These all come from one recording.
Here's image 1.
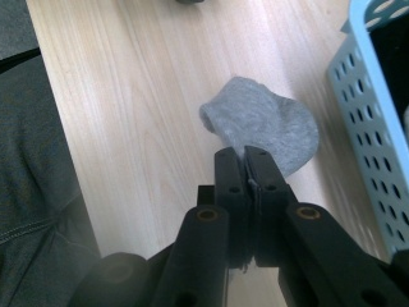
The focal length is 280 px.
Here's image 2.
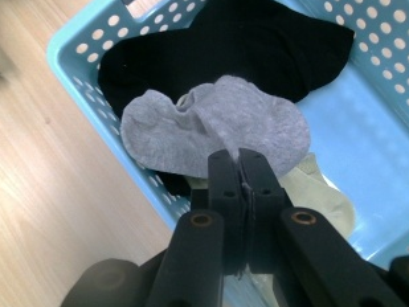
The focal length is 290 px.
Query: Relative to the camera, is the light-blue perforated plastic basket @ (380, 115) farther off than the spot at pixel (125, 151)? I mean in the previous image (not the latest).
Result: No
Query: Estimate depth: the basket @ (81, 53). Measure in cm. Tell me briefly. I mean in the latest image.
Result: Maybe 21.0cm.
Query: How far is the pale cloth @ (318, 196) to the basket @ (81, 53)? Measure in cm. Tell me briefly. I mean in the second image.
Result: ~22.0cm
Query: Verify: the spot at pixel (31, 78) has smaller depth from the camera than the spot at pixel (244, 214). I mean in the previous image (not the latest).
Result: No
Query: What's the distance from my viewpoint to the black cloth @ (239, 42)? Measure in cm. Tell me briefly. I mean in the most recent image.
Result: About 25.3cm from the camera.
